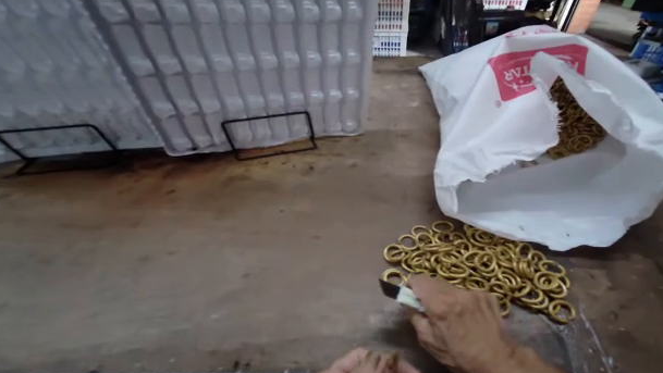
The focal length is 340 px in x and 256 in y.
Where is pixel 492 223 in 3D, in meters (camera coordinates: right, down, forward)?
(0.224, 0.068, 0.446)

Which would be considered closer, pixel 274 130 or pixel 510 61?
pixel 510 61

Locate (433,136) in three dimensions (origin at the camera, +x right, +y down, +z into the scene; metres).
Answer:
(0.212, -0.138, 0.663)

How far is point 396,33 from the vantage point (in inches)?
95.53

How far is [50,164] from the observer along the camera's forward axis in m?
0.700

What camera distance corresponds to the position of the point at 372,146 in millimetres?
654

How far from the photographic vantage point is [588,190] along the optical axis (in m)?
0.463

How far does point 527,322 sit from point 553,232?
0.160m

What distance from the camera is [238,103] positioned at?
583 millimetres

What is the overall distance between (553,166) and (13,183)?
2.963ft

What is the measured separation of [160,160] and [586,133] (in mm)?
828

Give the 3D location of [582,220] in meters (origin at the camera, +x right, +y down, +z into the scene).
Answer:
(0.353, 0.065, 0.432)

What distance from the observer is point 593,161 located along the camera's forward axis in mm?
489

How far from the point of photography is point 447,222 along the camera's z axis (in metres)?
0.470

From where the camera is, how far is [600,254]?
0.400 metres

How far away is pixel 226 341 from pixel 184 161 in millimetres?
433

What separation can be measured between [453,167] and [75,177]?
0.640 meters

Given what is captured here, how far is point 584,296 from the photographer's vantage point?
1.180 ft

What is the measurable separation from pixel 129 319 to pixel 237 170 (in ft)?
1.034
